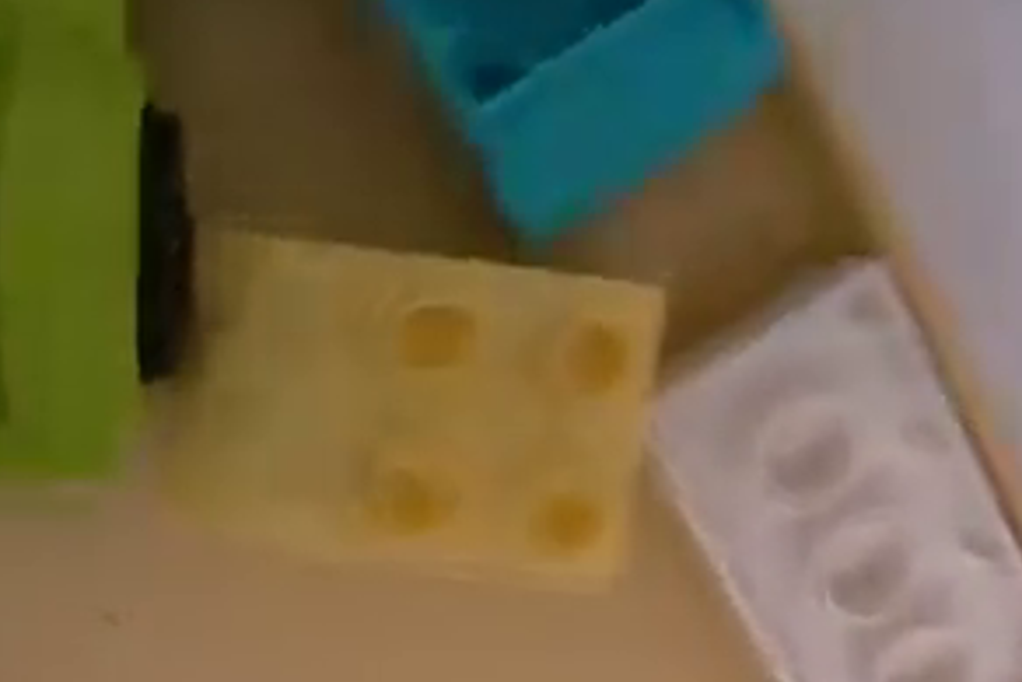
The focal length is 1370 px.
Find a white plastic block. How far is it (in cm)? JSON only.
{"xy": [873, 554], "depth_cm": 15.6}
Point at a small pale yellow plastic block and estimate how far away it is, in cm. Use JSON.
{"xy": [418, 414], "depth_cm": 13.5}
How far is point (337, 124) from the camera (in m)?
0.148
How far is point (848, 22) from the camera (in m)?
0.157
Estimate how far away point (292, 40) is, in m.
0.146
